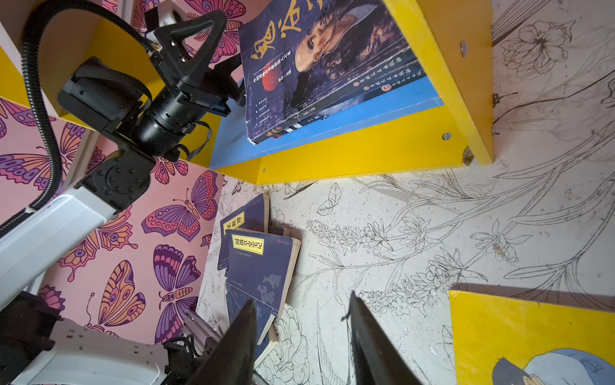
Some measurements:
**Question:** Camera distance of point (425,249)?
[1] 16 cm [2] 75 cm [3] 27 cm [4] 45 cm
**Answer:** 3

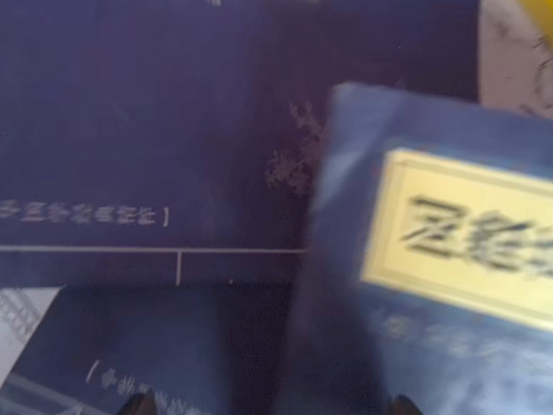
**Question:** Camera distance of point (524,22)?
[1] 36 cm [2] 6 cm [3] 20 cm [4] 11 cm
**Answer:** 3

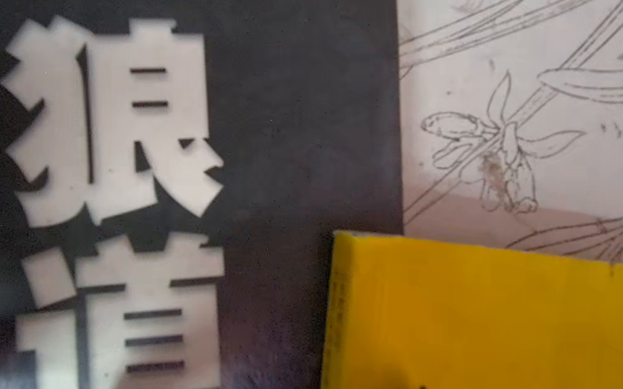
**Question:** Camera distance of point (171,346)?
[1] 9 cm [2] 5 cm
**Answer:** 1

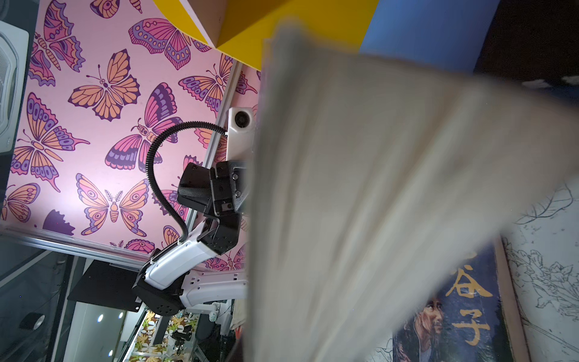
**Question:** Camera distance of point (137,218)?
[1] 73 cm [2] 152 cm [3] 36 cm
**Answer:** 1

